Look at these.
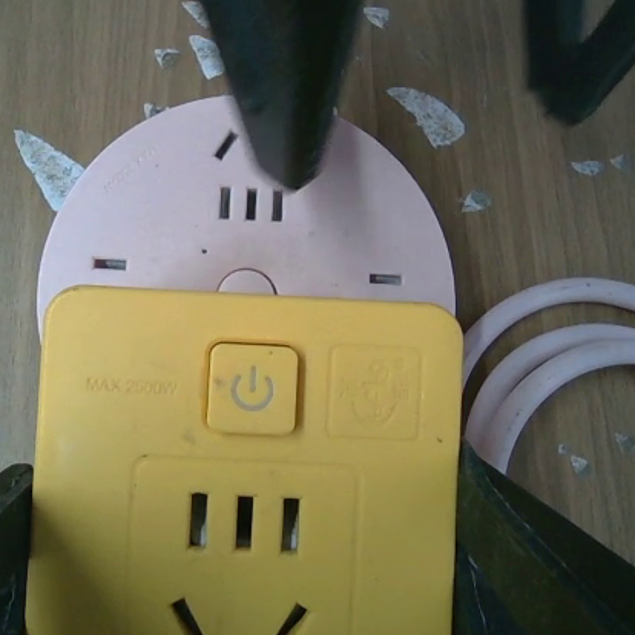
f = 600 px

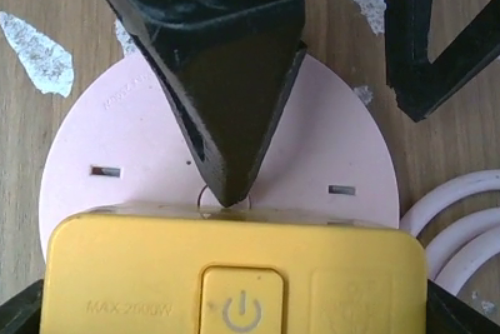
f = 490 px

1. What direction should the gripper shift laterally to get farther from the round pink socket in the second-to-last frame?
right
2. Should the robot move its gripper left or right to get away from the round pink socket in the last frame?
right
